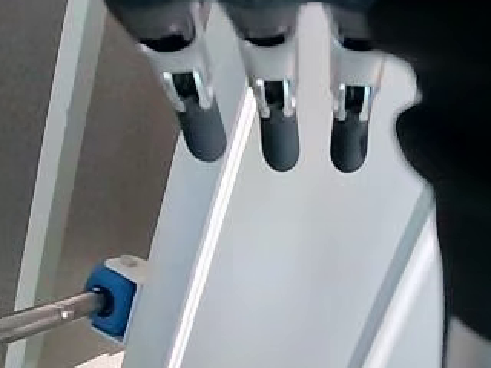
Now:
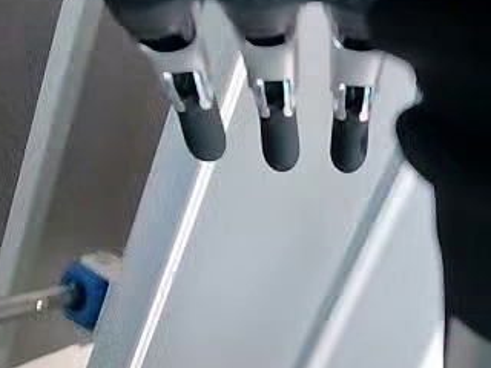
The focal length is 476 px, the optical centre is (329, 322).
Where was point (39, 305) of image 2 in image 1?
[65, 314]
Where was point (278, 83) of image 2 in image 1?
on the gripper
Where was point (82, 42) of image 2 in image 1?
[90, 36]
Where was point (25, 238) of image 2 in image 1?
[46, 247]
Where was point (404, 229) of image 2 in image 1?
hidden
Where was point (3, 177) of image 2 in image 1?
[20, 187]
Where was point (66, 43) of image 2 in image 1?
[74, 38]
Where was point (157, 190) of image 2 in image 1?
[182, 176]
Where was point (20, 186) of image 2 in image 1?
[37, 193]
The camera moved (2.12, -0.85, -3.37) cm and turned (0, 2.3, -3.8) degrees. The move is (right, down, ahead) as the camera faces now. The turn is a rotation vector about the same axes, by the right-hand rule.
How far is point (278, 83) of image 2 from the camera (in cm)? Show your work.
In image 1: it moves with the camera, so can't triangulate
Depth ≈ 16.5 cm
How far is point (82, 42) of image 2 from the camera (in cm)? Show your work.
In image 1: (90, 36)
Lens distortion: small
With the camera's turn undone = (90, 36) rotated by (0, -2.3, 3.8) degrees = (86, 14)
Shift in y = 14 − 42 = -28 px
Pixels from centre = 14 − 322 = -308 px
Depth = (focal length × move down − pixels from centre × move ahead) / shift = (476 × (-0.85) − (-308) × (-3.37)) / (-28) = (-404.6 − 1037.96) / (-28) = -1442.56 / (-28) = 51.5 cm
